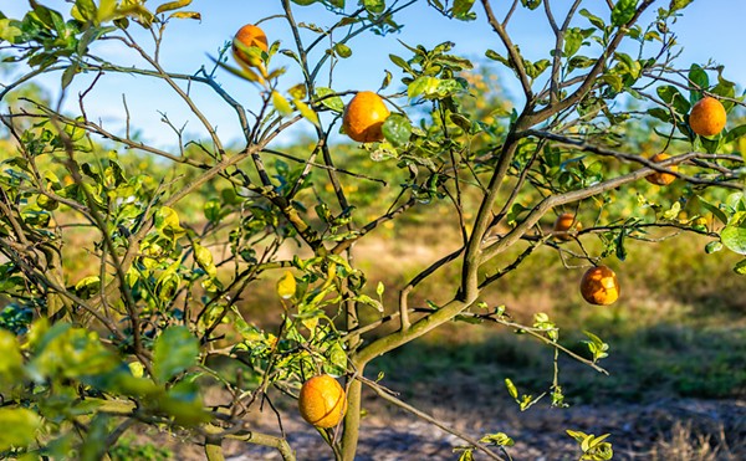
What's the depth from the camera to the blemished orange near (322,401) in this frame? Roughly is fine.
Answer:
around 5 feet
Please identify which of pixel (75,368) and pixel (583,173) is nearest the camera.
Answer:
pixel (75,368)
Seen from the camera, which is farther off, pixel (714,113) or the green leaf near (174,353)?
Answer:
pixel (714,113)
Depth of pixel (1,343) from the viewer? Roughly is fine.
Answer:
around 3 feet
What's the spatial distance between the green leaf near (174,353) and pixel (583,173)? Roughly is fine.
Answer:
around 3 feet
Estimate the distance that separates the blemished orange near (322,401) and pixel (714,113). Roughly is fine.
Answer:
around 2 feet
